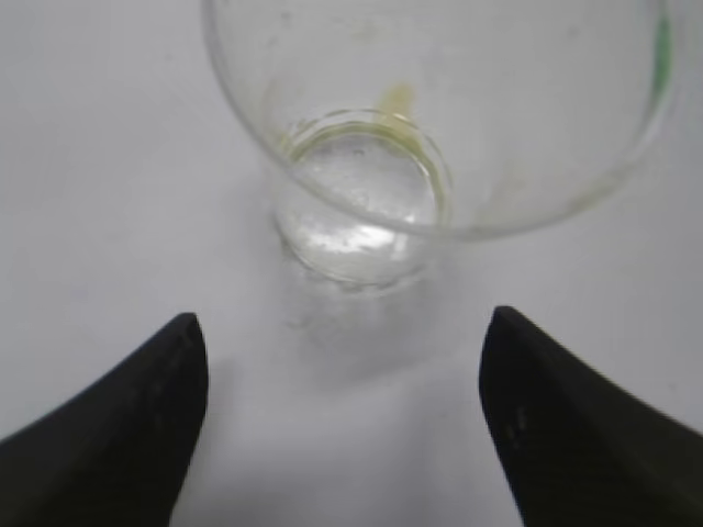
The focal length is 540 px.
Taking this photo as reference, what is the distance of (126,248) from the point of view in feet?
0.518

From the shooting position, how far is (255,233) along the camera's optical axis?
0.163 m

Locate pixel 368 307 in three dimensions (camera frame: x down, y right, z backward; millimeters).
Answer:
(19, 4, -162)

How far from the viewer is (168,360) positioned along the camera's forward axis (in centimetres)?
9.3

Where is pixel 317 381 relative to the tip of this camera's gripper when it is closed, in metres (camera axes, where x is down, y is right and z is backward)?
(0.014, -0.009, -0.034)

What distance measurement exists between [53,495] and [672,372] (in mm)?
172

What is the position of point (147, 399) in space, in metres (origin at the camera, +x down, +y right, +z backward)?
(0.024, -0.032, -0.084)

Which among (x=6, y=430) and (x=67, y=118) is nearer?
(x=6, y=430)

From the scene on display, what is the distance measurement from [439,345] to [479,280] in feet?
0.079

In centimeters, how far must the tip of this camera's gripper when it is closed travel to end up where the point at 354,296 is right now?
4.2

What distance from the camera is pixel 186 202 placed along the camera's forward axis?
163 millimetres

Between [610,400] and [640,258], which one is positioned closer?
[610,400]

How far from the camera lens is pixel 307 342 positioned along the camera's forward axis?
0.157 metres

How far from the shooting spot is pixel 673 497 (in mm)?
61

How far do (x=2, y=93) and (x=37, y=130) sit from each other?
16 millimetres

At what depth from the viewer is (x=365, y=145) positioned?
175 millimetres

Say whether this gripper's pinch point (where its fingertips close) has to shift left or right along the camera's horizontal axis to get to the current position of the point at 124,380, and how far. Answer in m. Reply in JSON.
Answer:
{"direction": "left", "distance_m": 0.035}

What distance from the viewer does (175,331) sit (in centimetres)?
10.4

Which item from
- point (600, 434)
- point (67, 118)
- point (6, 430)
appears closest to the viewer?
point (600, 434)

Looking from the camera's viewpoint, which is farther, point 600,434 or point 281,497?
point 281,497

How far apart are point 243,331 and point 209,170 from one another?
5.1 cm

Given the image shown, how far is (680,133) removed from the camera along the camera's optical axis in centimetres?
19.0

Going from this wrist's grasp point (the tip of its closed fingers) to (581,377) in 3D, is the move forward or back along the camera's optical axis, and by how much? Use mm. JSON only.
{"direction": "back", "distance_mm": 29}

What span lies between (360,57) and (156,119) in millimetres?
69

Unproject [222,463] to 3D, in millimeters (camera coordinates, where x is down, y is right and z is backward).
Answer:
(60, -36, -147)

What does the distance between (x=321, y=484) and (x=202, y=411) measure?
0.051 m

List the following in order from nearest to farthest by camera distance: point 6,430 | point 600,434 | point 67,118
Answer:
1. point 600,434
2. point 6,430
3. point 67,118
